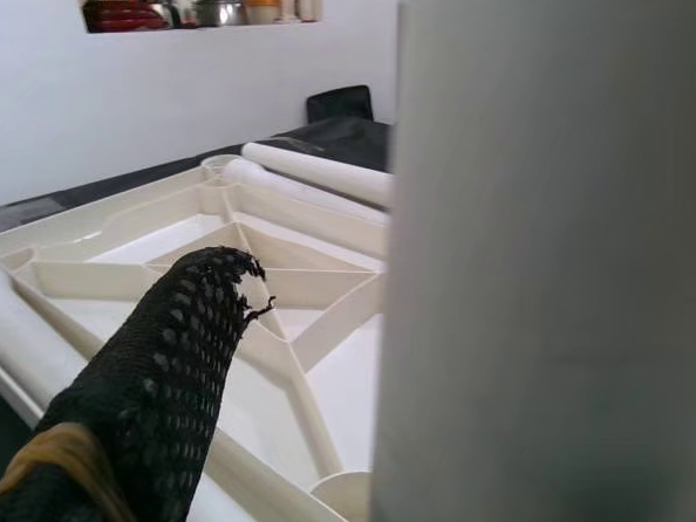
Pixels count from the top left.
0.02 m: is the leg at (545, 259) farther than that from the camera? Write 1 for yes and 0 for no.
1

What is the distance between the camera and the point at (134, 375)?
0.062 m

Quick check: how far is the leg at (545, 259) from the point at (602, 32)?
0.018 m

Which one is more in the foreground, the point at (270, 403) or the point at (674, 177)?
the point at (674, 177)

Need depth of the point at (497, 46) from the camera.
0.038 m

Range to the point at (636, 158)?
0.036 m

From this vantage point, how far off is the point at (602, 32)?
0.033 m

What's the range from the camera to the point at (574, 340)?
0.042 m

